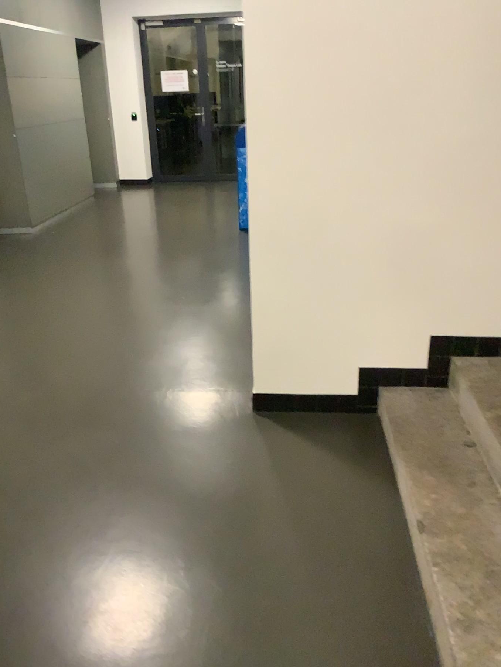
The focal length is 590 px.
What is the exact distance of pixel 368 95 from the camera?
221 centimetres

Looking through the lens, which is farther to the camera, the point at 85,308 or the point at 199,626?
the point at 85,308

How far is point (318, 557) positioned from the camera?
193cm

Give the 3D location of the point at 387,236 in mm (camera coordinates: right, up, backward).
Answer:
(562, 399, -2413)

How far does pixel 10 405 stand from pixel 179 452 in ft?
3.21

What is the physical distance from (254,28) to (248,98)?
0.79ft

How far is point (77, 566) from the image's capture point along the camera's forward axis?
1938 millimetres

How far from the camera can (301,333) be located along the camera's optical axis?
8.55ft

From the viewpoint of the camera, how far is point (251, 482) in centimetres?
229

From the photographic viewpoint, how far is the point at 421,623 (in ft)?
5.47

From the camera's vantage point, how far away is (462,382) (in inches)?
92.3

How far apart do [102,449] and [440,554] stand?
145 centimetres

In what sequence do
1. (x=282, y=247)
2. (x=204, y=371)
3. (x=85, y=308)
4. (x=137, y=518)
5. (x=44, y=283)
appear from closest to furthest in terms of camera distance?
1. (x=137, y=518)
2. (x=282, y=247)
3. (x=204, y=371)
4. (x=85, y=308)
5. (x=44, y=283)

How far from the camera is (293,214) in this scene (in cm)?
241

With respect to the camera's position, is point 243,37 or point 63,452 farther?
point 63,452

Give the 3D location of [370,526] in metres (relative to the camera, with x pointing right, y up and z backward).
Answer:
(0.42, -0.67, -2.05)

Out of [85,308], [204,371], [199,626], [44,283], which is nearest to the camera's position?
[199,626]

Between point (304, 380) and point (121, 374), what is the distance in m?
1.08

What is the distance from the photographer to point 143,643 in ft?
5.45

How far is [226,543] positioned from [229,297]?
2558 mm

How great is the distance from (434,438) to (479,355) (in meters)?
0.48

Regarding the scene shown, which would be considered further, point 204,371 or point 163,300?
point 163,300

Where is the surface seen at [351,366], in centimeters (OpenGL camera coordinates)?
(46, -15, -266)
